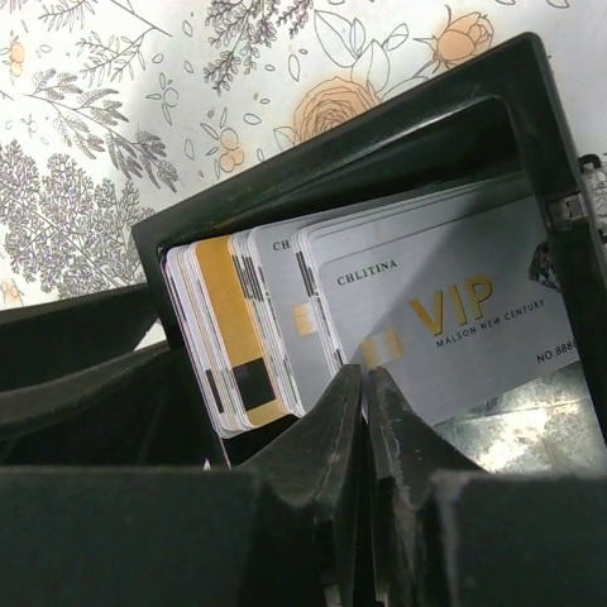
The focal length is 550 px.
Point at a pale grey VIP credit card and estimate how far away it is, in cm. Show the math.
Location: (447, 315)
Edge pixels: (424, 232), (479, 404)
Size in the image = √((479 - 424)² + (404 - 232)²) = 181 px
Actual size ≈ 5.2 cm
Depth = focal length · actual size / size in the image = 550 · 5.2 / 181 = 15.8 cm
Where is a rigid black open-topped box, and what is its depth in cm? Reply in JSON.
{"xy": [476, 120], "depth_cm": 11.7}
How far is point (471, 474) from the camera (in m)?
0.034
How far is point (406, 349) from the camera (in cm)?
15.0
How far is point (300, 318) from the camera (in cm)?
14.7
